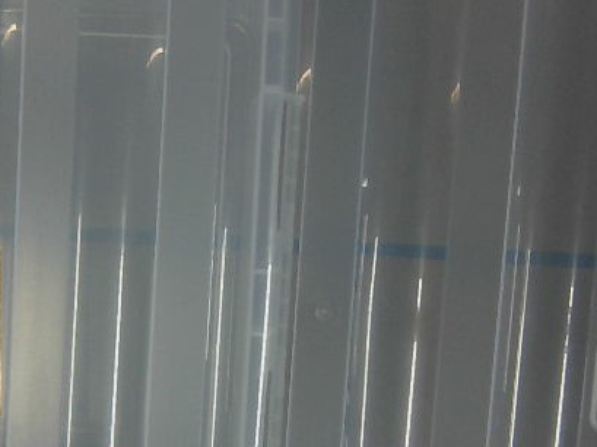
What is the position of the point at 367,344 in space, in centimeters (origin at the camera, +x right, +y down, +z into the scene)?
(4.7, 8.3, 46.6)

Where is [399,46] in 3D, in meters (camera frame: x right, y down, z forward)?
(0.067, -0.118, 0.462)

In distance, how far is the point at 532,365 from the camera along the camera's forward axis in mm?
470

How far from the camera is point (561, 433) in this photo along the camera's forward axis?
471mm

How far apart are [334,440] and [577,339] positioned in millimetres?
180

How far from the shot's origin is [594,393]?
47.1 cm

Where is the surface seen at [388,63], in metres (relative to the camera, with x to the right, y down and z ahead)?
(0.060, -0.106, 0.462)

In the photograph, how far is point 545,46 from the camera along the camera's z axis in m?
0.466

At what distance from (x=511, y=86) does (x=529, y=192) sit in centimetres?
7.1

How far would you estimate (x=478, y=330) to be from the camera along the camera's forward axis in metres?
0.468

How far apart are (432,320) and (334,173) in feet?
0.398

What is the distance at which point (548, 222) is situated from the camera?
0.468 meters

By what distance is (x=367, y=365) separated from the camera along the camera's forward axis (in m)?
0.466

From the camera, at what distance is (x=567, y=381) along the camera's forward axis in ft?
1.545

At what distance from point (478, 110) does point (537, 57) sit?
5.2cm

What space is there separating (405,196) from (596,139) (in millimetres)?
134

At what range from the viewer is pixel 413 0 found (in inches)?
18.19

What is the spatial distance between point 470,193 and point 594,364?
0.481 feet
